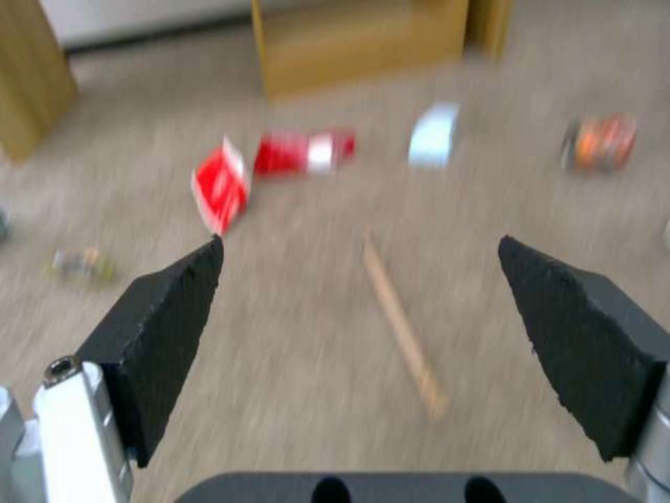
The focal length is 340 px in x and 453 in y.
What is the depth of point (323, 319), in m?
0.498
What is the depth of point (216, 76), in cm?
107.4
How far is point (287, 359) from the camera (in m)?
0.466
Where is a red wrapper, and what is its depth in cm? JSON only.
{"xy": [222, 182], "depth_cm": 65.2}
